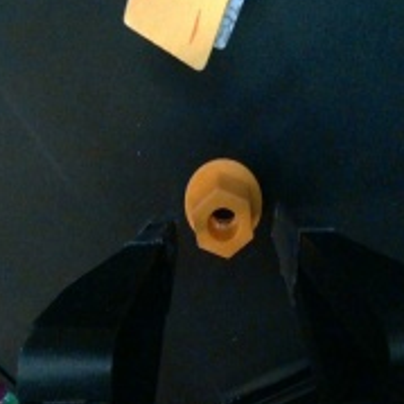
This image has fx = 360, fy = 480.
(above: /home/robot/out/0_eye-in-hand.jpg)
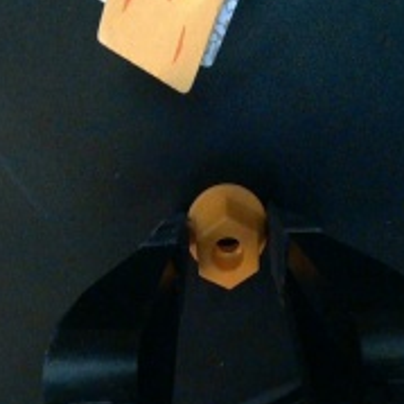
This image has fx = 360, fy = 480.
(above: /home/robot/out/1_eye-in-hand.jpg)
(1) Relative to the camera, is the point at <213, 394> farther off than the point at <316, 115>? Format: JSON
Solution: {"result": true}
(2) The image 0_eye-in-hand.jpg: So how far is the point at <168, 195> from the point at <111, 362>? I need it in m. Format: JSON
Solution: {"result_m": 0.096}
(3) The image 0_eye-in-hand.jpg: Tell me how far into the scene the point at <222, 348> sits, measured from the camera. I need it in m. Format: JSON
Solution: {"result_m": 0.202}
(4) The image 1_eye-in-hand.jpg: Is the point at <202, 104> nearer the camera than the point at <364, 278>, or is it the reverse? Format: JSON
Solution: {"result": "point at <364, 278>"}
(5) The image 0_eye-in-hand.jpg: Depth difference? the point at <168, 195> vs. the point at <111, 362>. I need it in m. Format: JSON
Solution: {"result_m": 0.093}
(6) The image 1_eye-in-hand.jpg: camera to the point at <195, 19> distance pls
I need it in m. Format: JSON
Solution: {"result_m": 0.089}
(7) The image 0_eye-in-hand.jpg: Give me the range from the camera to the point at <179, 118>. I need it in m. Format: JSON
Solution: {"result_m": 0.149}
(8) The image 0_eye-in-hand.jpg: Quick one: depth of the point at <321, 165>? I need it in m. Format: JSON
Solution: {"result_m": 0.151}
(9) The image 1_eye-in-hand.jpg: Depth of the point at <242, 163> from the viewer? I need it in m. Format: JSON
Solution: {"result_m": 0.140}
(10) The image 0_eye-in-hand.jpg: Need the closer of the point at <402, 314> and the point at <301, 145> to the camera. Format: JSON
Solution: {"result": "point at <402, 314>"}
